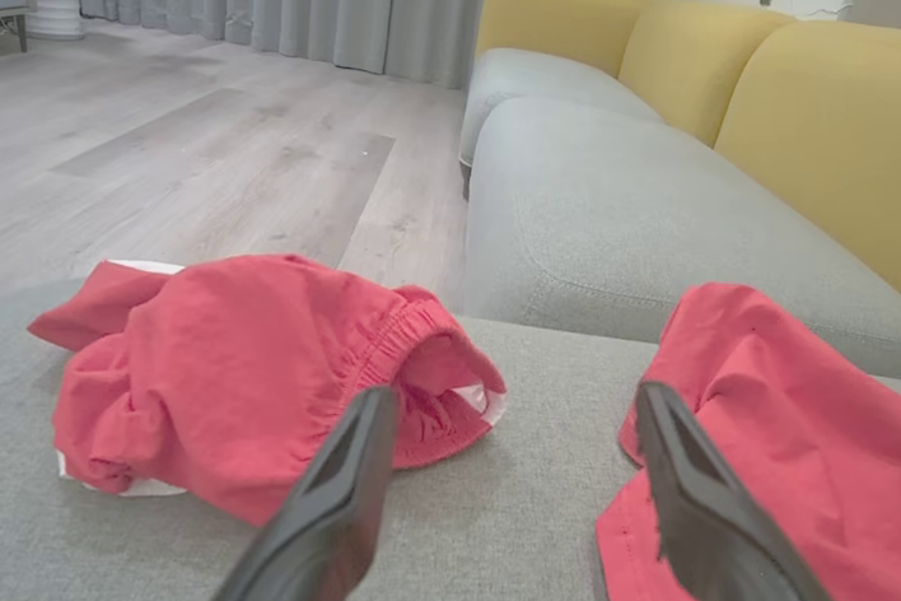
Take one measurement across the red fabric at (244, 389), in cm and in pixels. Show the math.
Real size ~ 18.6 cm
Edge pixels: (59, 398), (500, 378)
Size in pixels = sqrt((500 - 59)**2 + (398 - 378)**2) = 441 px
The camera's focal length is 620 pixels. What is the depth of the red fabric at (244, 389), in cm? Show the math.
Distance from the camera = focal length * real size / size in pixels = 620 * 18.6 / 441 = 26.1 cm
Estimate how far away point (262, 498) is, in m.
0.239
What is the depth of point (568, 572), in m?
0.266
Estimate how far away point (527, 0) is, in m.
2.613
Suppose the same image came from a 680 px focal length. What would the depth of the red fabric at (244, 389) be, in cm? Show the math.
Distance from the camera = focal length * real size / size in pixels = 680 * 18.6 / 441 = 28.7 cm
